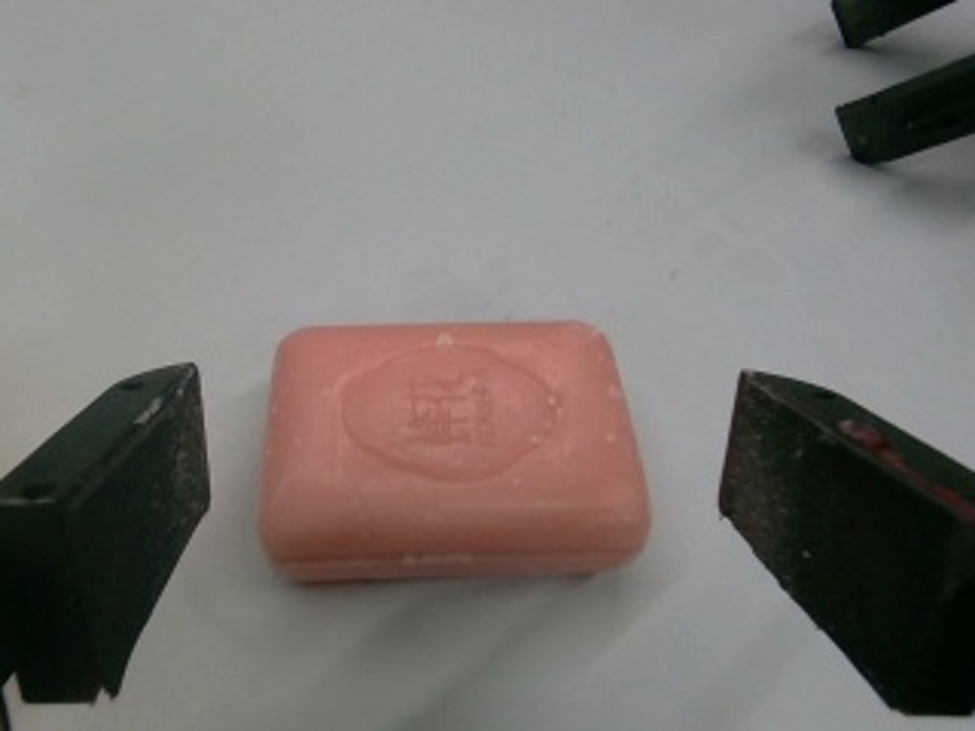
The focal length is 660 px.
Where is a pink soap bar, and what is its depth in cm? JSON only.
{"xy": [455, 464], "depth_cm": 12.7}
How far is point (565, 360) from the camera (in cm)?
14.1
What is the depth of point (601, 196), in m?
0.21
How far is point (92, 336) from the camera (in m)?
0.18
